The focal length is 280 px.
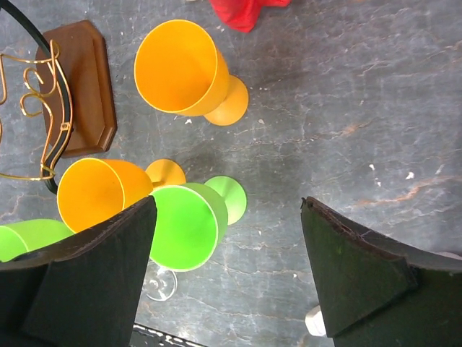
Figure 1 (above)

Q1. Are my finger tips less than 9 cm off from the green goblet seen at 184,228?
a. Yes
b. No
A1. b

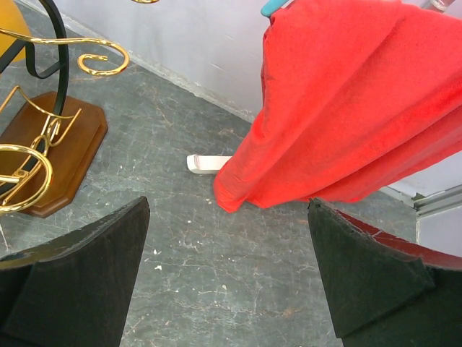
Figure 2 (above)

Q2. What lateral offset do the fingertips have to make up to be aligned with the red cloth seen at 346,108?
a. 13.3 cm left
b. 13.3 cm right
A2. b

